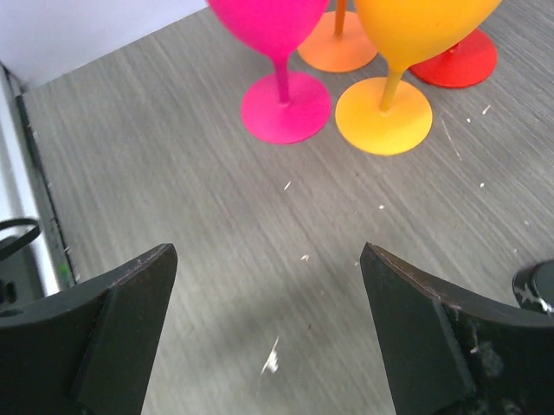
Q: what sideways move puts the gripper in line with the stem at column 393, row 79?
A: Right by 82 millimeters.
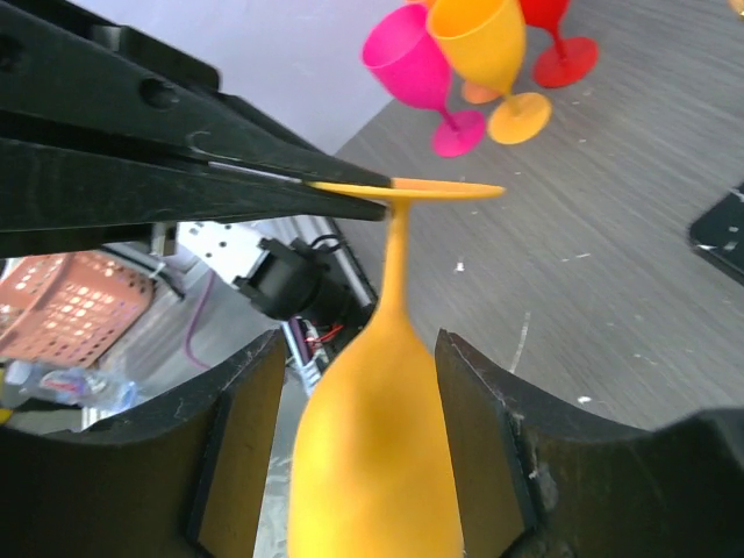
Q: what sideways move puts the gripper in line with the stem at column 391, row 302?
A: Right by 12 millimeters.
